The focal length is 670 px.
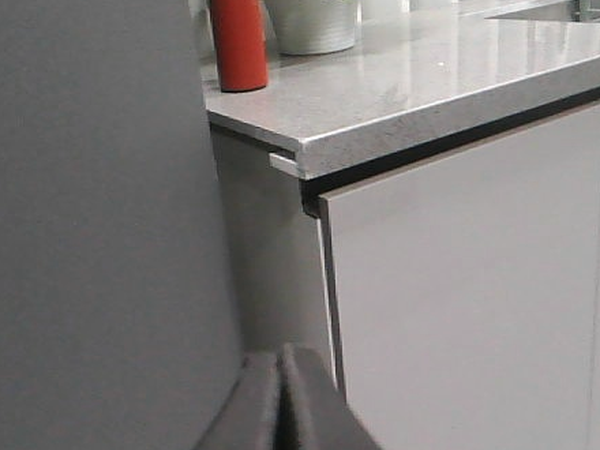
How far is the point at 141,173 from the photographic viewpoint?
0.615m

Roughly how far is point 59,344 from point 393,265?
1.286ft

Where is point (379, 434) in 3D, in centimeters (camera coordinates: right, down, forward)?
(10.0, 26.3, 86.1)

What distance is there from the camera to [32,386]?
588 millimetres

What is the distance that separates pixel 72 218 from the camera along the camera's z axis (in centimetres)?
58.0

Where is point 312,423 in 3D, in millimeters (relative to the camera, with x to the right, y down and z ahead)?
(2, 25, 87)

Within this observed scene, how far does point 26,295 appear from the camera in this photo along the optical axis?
22.34 inches

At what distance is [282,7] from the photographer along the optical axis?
1.037 m

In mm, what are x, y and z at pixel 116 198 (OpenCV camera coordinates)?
(-167, -24, 604)

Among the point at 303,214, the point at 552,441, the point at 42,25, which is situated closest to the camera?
the point at 42,25

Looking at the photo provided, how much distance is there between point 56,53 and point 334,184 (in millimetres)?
337

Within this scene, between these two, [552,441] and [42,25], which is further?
[552,441]

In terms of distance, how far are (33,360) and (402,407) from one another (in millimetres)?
480

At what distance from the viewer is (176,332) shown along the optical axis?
68.2 cm

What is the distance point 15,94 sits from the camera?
0.524 metres

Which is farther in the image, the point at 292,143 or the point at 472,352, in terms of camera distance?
the point at 472,352

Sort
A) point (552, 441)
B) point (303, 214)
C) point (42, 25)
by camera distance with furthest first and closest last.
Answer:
point (552, 441), point (303, 214), point (42, 25)

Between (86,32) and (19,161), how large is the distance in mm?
120

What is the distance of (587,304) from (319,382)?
106.7cm

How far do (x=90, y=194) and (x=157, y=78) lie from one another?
0.121 metres

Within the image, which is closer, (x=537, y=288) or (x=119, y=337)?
(x=119, y=337)

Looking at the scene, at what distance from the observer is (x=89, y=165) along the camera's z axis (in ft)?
1.897

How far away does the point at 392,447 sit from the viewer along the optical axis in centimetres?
88.1
